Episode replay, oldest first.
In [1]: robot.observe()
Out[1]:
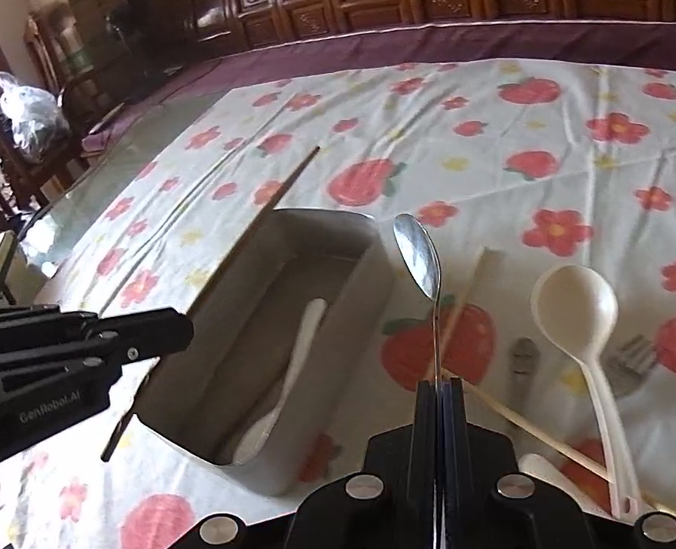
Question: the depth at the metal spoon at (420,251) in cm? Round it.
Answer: I'd estimate 16cm.

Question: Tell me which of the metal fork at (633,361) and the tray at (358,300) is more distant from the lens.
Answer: The tray is further.

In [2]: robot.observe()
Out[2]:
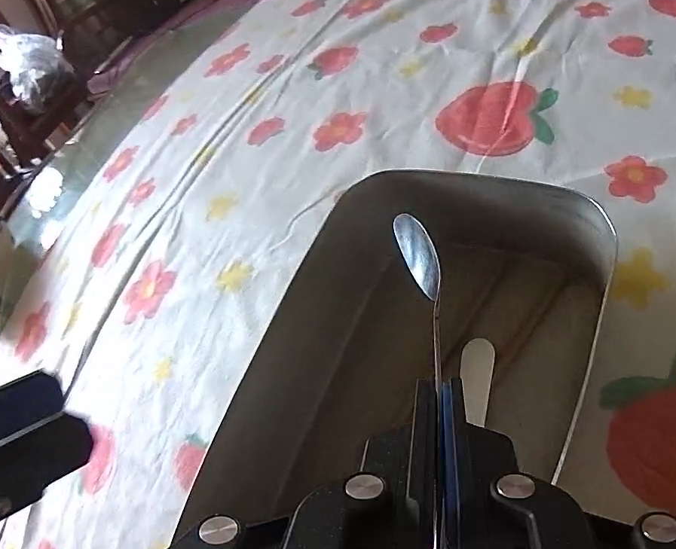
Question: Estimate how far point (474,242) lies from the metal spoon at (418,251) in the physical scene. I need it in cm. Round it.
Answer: The distance is about 7cm.

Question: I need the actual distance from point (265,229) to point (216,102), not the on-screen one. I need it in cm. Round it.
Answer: I'd say 24cm.

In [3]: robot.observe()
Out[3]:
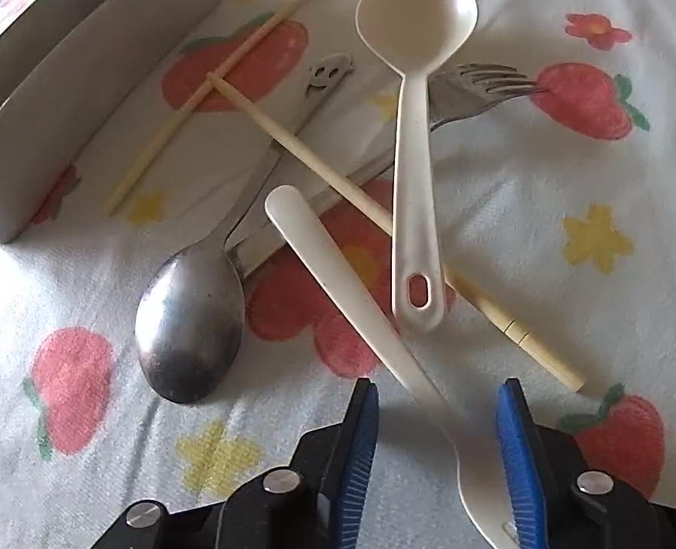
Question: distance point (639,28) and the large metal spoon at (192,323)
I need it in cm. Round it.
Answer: Approximately 25cm.

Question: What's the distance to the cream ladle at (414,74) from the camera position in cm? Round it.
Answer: Looks like 17cm.

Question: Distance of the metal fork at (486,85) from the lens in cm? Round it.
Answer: Roughly 17cm.

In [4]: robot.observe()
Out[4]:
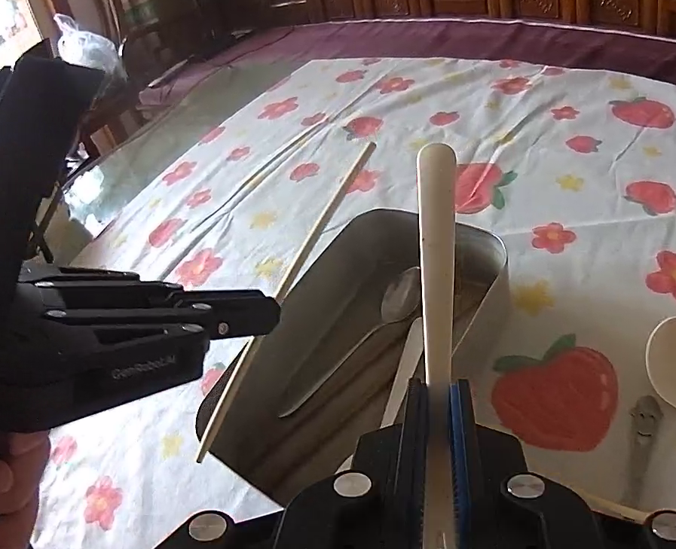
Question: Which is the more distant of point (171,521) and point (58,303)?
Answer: I think point (171,521).

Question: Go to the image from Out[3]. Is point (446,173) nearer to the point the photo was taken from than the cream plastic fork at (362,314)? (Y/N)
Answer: N.

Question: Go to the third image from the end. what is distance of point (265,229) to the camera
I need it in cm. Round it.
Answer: The depth is 31cm.

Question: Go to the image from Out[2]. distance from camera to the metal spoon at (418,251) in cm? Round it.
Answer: About 16cm from the camera.

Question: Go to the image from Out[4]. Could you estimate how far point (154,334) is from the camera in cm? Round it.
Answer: Looks like 15cm.

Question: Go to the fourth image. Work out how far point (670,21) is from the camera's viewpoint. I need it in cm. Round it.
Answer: Close to 80cm.

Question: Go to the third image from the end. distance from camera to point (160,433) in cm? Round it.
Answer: 25cm or so.

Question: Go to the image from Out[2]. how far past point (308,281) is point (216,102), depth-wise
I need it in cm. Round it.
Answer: About 26cm further away.

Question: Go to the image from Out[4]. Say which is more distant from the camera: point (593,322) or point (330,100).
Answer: Point (330,100) is further away.

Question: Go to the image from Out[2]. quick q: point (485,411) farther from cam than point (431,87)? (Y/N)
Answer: N.

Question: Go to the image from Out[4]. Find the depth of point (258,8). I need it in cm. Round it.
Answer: Close to 168cm.

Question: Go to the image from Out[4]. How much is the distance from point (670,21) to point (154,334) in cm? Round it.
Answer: That's roughly 126cm.

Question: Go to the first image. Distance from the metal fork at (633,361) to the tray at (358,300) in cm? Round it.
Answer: It comes to 19cm.

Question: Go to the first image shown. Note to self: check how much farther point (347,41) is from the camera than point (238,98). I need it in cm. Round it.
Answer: Around 41cm, I think.

